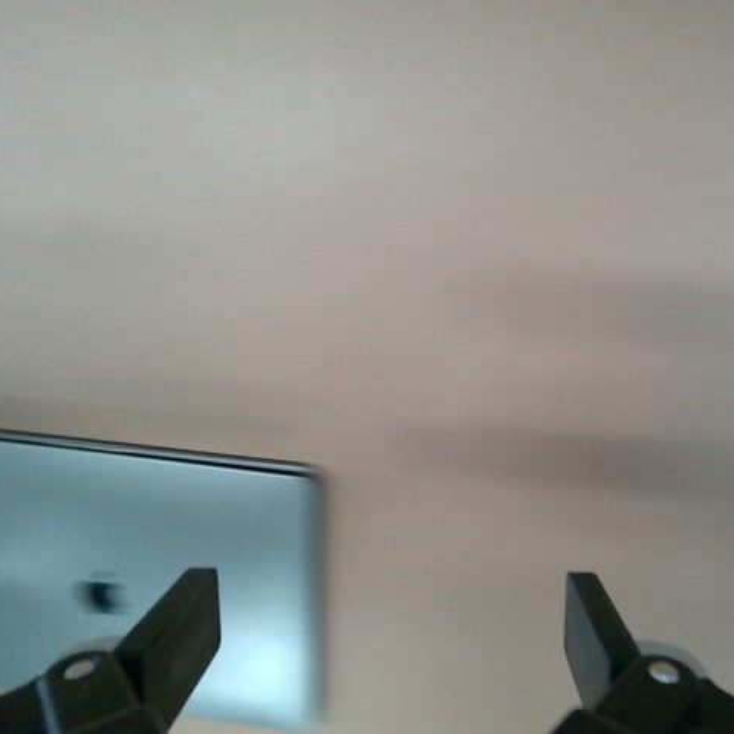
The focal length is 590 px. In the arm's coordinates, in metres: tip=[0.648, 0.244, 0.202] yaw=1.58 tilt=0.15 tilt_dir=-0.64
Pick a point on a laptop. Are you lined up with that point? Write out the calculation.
Laptop: pixel (71, 534)
Spot straight below the gripper: (445, 391)
Gap right in the picture ≈ -0.256 m
Gap up in the picture ≈ -0.103 m
Picture right, in the arm's axes = (cos(yaw), sin(yaw)) = (cos(1.58), sin(1.58)) = (-0.009, 1.000)
Picture up, in the arm's axes = (-sin(yaw), cos(yaw)) = (-1.000, -0.009)
Move = gap right × picture right + gap up × picture up = -0.256 × (-0.009, 1.000) + (-0.103) × (-1.000, -0.009) = (0.105, -0.255) m
New position = tip + move = (0.648, 0.244) + (0.105, -0.255) = (0.753, -0.011) m
Length of the move = √(0.105² + (-0.255)²) = 0.276 m
Lined up (within 0.02 m)? 0.276 ≥ 0.02, so no
